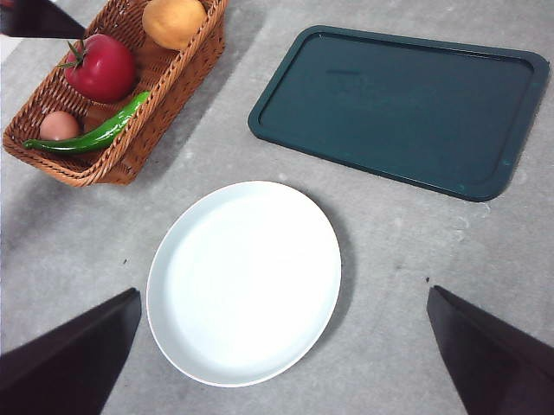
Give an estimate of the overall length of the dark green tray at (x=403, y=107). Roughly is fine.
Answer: 27 cm
